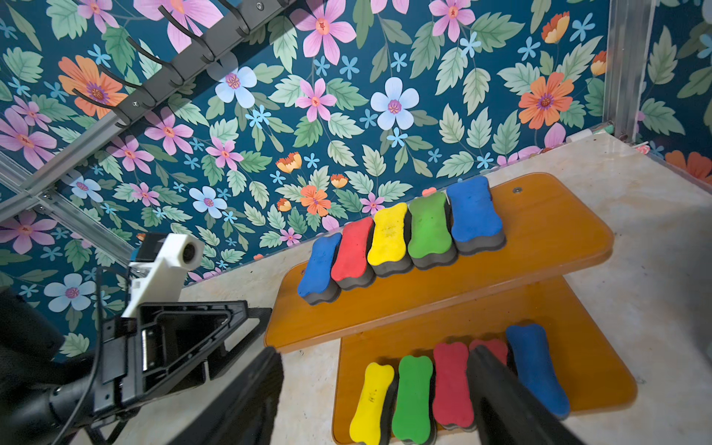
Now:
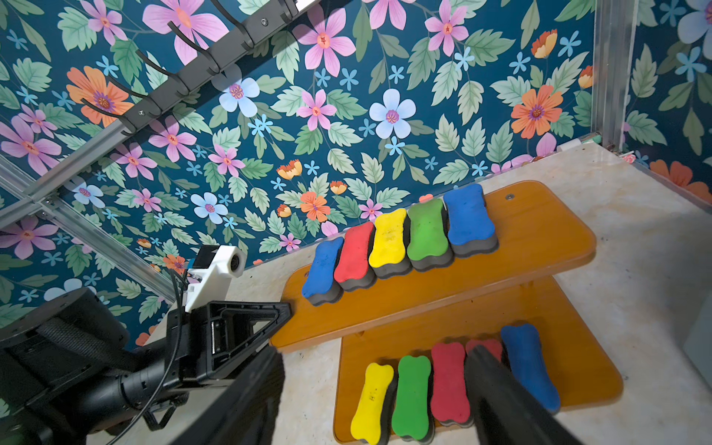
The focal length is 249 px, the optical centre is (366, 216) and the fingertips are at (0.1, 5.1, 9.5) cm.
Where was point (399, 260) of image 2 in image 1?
[400, 258]
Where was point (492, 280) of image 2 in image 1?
[499, 280]
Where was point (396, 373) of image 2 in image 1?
[397, 374]
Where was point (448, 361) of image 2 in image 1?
[451, 361]
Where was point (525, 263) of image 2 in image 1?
[538, 261]
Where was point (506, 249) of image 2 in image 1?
[513, 246]
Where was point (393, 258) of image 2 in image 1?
[393, 255]
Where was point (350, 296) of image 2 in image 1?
[348, 295]
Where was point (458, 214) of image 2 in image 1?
[462, 209]
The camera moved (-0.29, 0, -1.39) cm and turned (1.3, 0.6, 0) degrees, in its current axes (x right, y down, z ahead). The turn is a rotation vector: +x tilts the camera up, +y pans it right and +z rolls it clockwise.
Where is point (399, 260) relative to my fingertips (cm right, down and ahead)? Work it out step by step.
In image 1: (400, 258)
Lens distortion: small
Without the rotation = (400, 258) rotated by (-1.3, -0.6, 0) degrees = (397, 264)
Shift in y = 264 - 260 = 4 px, too small to triangulate
Estimated depth ≈ 21.9 cm
Right of the camera ≈ 2.9 cm
Down from the camera ≈ 3.6 cm
From the fingertips = (right, down, depth) - fingertips = (2.9, 3.6, 21.9) - (0.1, 5.1, 9.5) = (2.8, -1.5, 12.4) cm
Between the fingers? no
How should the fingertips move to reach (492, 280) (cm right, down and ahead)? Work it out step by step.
In image 1: (499, 280)
Lens distortion: small
Without the rotation = (499, 280) rotated by (-1.3, -0.6, 0) degrees = (496, 286)
Shift in y = 286 - 280 = 6 px, too small to triangulate
Estimated depth ≈ 18.6 cm
Right of the camera ≈ 9.4 cm
Down from the camera ≈ 4.5 cm
From the fingertips = (right, down, depth) - fingertips = (9.4, 4.5, 18.6) - (0.1, 5.1, 9.5) = (9.3, -0.6, 9.1) cm
Between the fingers? no
